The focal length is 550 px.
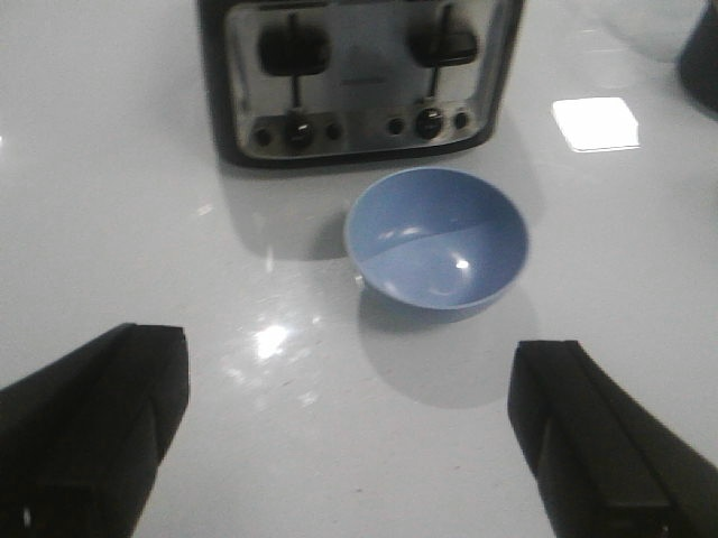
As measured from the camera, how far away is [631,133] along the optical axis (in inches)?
21.97

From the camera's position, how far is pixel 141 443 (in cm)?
8.3

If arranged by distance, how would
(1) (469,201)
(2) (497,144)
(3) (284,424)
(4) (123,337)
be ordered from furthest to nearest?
(2) (497,144) > (1) (469,201) > (3) (284,424) > (4) (123,337)

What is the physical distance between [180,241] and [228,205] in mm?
54

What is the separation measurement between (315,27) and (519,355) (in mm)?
364

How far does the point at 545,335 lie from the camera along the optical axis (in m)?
0.411

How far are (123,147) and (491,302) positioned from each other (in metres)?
0.384

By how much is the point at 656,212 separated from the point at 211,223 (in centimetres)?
39.2

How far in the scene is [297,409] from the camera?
1.225 ft

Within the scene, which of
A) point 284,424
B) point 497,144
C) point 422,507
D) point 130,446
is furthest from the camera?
point 497,144

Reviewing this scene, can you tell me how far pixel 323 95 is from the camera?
45.8 centimetres

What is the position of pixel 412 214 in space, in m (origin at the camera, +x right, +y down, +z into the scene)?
(0.043, -0.024, 0.455)

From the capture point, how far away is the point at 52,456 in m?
0.072

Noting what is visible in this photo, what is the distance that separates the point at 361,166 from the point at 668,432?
456mm

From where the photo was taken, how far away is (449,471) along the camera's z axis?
349 millimetres

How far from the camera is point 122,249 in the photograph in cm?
45.9

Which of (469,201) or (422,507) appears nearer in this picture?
(422,507)

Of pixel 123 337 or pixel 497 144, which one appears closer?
pixel 123 337

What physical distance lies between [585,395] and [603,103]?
574mm

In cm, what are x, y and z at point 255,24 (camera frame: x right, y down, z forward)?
(-7.6, -16.0, 40.2)

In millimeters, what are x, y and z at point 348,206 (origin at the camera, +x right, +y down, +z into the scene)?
(-10, -33, 492)

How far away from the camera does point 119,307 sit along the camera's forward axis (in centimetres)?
42.3

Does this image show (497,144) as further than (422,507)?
Yes
